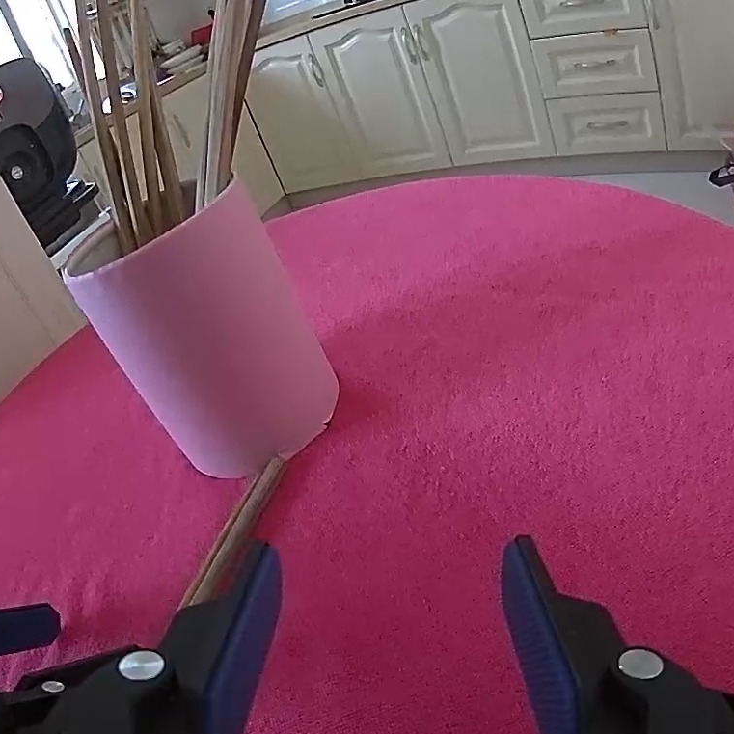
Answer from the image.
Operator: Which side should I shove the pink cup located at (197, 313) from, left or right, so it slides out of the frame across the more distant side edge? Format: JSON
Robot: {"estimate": "left"}
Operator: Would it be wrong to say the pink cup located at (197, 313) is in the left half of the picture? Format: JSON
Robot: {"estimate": "no"}
